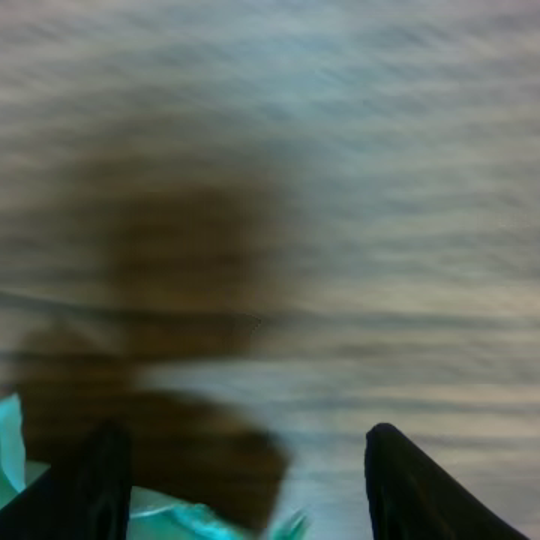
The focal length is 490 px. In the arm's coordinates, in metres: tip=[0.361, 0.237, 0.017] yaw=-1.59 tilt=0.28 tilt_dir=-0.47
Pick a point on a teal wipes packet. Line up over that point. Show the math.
Teal wipes packet: pixel (171, 515)
Going straight down, the gripper lands at: (251, 397)
Error right in the picture ≈ -0.019 m
Error up in the picture ≈ -0.026 m
Picture right, in the arm's axes = (cos(yaw), sin(yaw)) = (cos(-1.59), sin(-1.59)) = (-0.019, -1.000)
Picture up, in the arm's axes = (-sin(yaw), cos(yaw)) = (1.000, -0.019)
Move = error right × picture right + error up × picture up = -0.019 × (-0.019, -1.000) + (-0.026) × (1.000, -0.019) = (-0.026, 0.019) m
New position = tip + move = (0.361, 0.237) + (-0.026, 0.019) = (0.335, 0.256) m
Length of the move = √((-0.026)² + 0.019²) = 0.032 m
Lined up already (within 0.02 m)? 0.032 ≥ 0.02, so no
